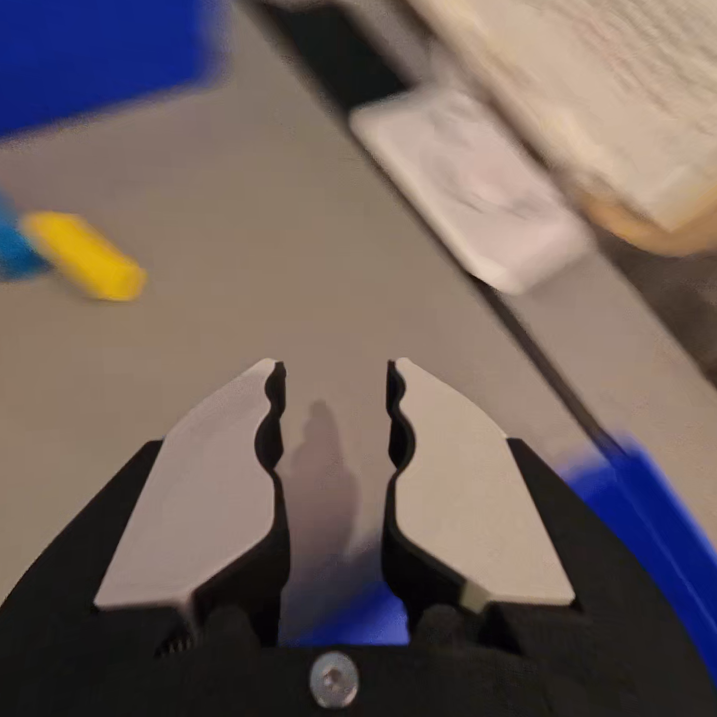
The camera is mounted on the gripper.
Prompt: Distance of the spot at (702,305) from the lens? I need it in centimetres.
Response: 170.4 centimetres.

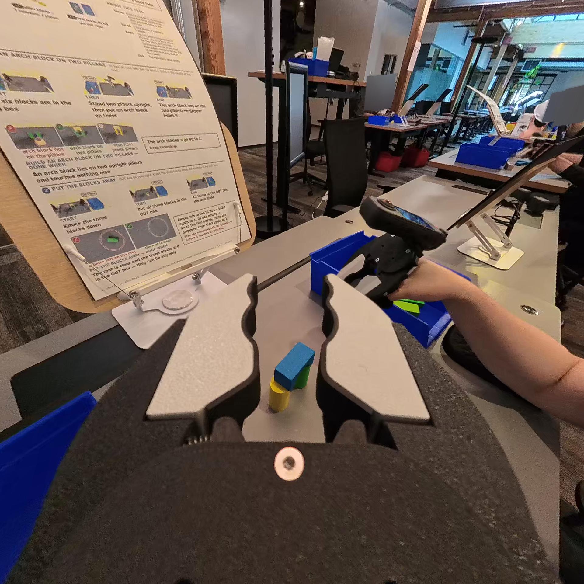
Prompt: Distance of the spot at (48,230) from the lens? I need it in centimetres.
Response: 29.5 centimetres.

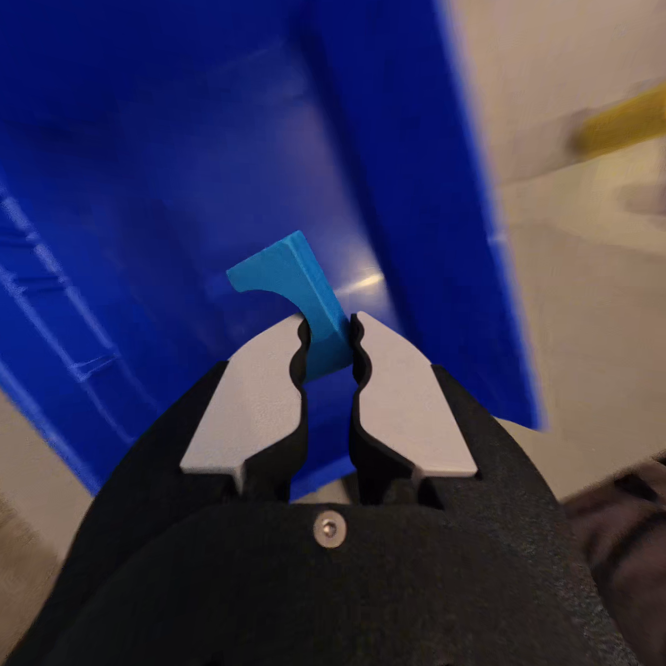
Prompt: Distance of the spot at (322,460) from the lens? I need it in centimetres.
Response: 21.1 centimetres.

